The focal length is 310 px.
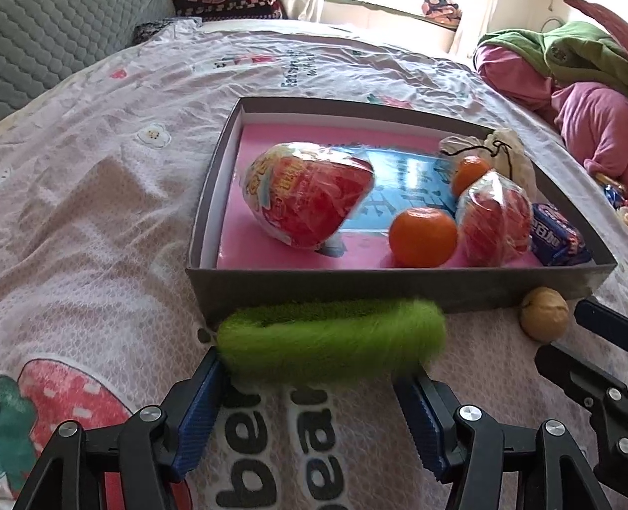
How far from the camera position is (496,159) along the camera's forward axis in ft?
0.73

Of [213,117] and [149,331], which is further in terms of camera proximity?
[213,117]

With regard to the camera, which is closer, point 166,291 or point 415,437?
point 415,437

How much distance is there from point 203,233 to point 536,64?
3.449ft

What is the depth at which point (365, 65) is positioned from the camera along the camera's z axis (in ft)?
1.75

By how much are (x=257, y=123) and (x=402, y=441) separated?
0.29m

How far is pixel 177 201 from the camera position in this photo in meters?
0.19

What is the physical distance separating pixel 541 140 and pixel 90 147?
0.67 meters

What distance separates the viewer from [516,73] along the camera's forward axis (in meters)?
0.66

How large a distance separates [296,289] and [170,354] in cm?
6.2

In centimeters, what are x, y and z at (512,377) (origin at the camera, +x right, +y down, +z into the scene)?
(10.1, 6.1, 12.3)

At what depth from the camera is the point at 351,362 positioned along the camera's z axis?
9.7cm

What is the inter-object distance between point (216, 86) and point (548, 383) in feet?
1.49

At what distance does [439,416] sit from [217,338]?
0.08m

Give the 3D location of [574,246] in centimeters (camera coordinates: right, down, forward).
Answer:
(18.8, -1.0, 16.2)

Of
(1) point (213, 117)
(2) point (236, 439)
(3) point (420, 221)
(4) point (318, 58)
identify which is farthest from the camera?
(4) point (318, 58)

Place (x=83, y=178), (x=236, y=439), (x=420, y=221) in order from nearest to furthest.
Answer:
(x=236, y=439)
(x=420, y=221)
(x=83, y=178)

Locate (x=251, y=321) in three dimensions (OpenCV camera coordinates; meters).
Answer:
(-0.023, 0.024, 0.109)

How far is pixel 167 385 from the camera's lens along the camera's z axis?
0.10 metres

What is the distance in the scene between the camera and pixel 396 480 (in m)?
0.09

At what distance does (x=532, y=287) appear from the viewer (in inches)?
5.77

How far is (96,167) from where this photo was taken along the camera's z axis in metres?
0.18

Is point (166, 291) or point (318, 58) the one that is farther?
point (318, 58)
